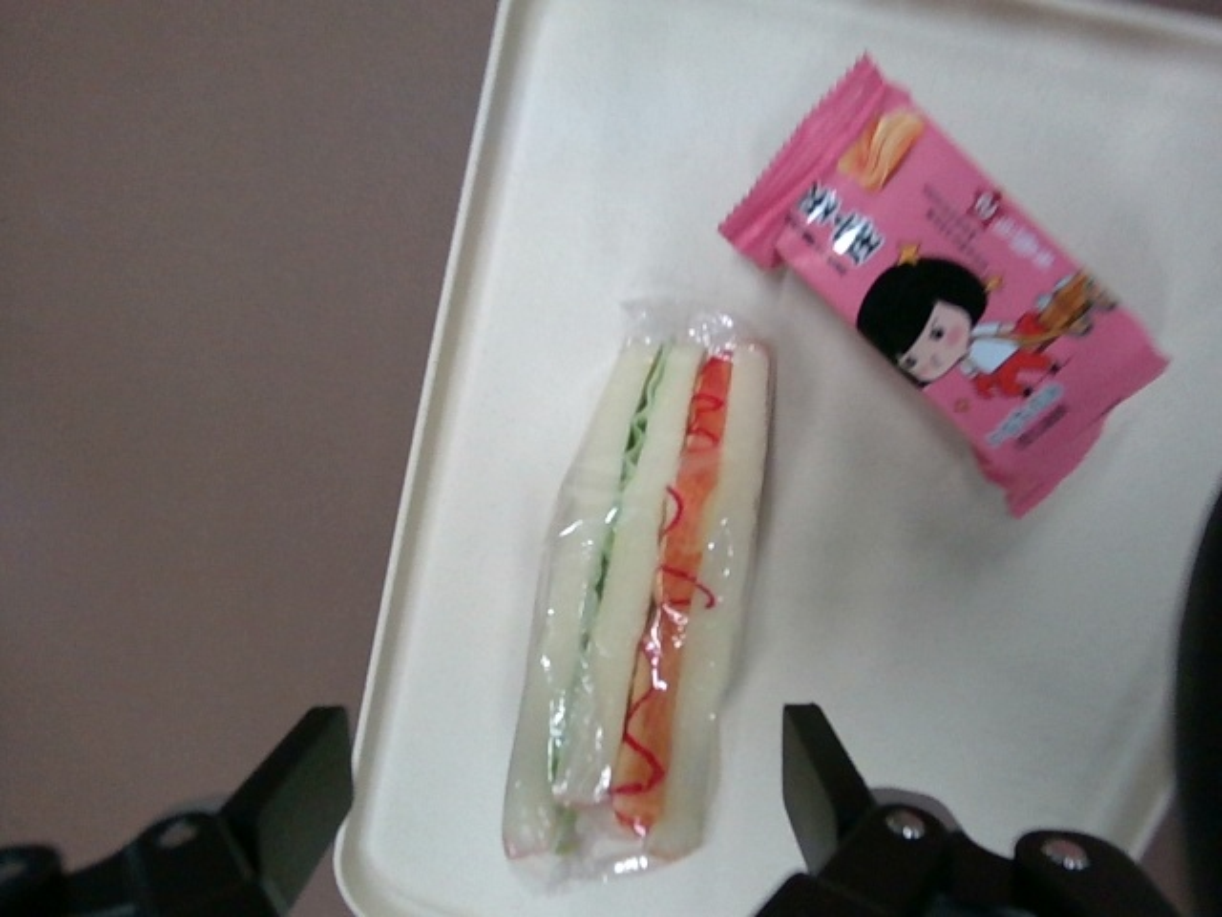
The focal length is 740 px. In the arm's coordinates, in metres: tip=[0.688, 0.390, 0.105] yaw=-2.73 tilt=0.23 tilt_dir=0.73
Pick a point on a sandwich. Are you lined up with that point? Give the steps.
Sandwich: pixel (644, 595)
Spot straight below the gripper: (633, 600)
Gap right in the image ≈ 0.003 m
Gap up in the image ≈ 0.001 m
Image right, in the arm's axes = (cos(yaw), sin(yaw)) = (cos(-2.73), sin(-2.73)) = (-0.916, -0.400)
Image up, in the arm's axes = (-sin(yaw), cos(yaw)) = (0.400, -0.916)
Move = gap right × image right + gap up × image up = 0.003 × (-0.916, -0.400) + 0.001 × (0.400, -0.916) = (-0.002, -0.002) m
Target = tip + move = (0.688, 0.390) + (-0.002, -0.002) = (0.686, 0.388) m
Length of the move = √((-0.002)² + (-0.002)²) = 0.003 m
Lined up (within 0.02 m)? 0.003 < 0.02, so yes
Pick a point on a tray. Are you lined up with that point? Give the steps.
Tray: pixel (896, 631)
Spot straight below the gripper: (633, 600)
Gap right in the image ≈ 0.079 m
Gap up in the image ≈ -0.024 m
Image right, in the arm's axes = (cos(yaw), sin(yaw)) = (cos(-2.73), sin(-2.73)) = (-0.916, -0.400)
Image up, in the arm's axes = (-sin(yaw), cos(yaw)) = (0.400, -0.916)
Move = gap right × image right + gap up × image up = 0.079 × (-0.916, -0.400) + (-0.024) × (0.400, -0.916) = (-0.082, -0.010) m
Target = tip + move = (0.688, 0.390) + (-0.082, -0.010) = (0.606, 0.380) m
Length of the move = √((-0.082)² + (-0.010)²) = 0.083 m
Lined up (within 0.02 m)? 0.083 ≥ 0.02, so no
